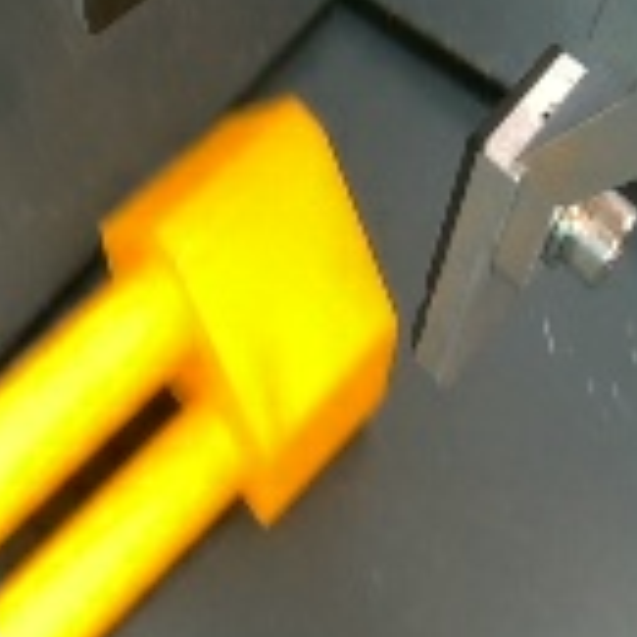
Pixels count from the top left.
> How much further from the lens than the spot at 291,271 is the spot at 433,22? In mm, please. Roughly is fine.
105 millimeters
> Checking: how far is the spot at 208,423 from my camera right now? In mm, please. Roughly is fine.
175 millimeters
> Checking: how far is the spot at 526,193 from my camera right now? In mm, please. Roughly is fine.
111 millimeters
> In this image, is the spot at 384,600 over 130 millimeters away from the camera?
yes
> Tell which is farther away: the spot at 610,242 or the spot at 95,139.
the spot at 95,139
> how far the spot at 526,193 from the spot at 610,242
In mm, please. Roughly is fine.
14 millimeters
